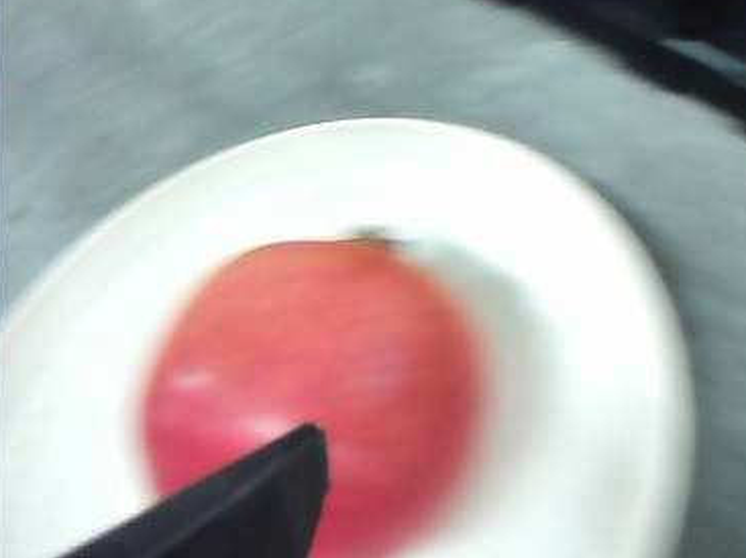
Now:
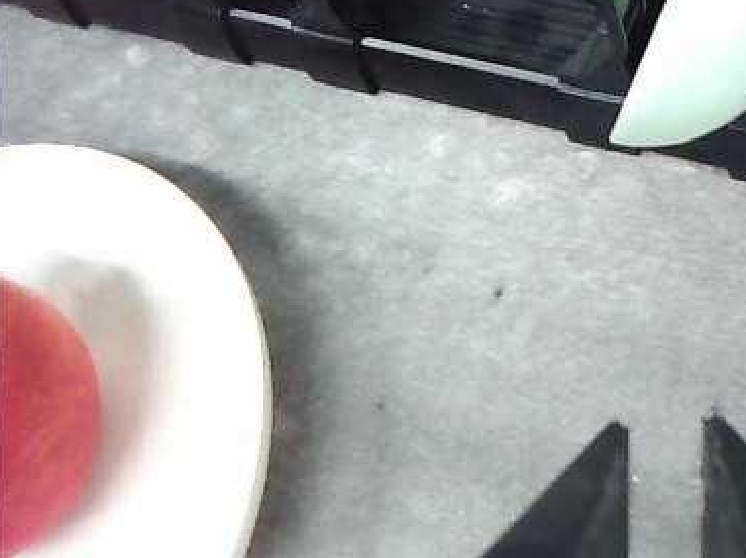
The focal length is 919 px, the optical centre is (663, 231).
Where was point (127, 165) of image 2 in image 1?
[552, 173]
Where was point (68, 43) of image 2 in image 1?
[494, 17]
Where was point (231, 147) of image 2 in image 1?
[641, 176]
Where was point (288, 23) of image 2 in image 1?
[741, 71]
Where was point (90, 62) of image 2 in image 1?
[513, 43]
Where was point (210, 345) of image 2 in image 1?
[595, 379]
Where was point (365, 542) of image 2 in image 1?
out of view
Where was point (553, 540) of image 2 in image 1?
on the gripper
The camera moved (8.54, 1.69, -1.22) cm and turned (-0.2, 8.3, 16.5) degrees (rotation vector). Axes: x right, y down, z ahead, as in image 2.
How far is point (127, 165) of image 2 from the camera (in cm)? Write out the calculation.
Match in image 1: (552, 173)
Lens distortion: small
Without the rotation = (552, 173) rotated by (0.2, -8.3, -16.5) degrees = (402, 222)
Disparity in x = 402 − 127 = 275 px
Pixels from centre = 402 − 663 = -261 px
Depth = (focal length × move right − pixels from centre × move ahead) / disparity = (919 × 8.54 − (-261) × (-1.22)) / 275 = (7848.26 − 318.42) / 275 = 7529.84 / 275 = 27.4 cm
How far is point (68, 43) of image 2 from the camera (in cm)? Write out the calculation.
Match in image 1: (494, 17)
Lens distortion: small
Without the rotation = (494, 17) rotated by (0.2, -8.3, -16.5) degrees = (295, 83)
Disparity in x = 295 − 68 = 227 px
Pixels from centre = 295 − 663 = -368 px
Depth = (focal length × move right − pixels from centre × move ahead) / disparity = (919 × 8.54 − (-368) × (-1.22)) / 227 = (7848.26 − 448.96) / 227 = 7399.3 / 227 = 32.6 cm
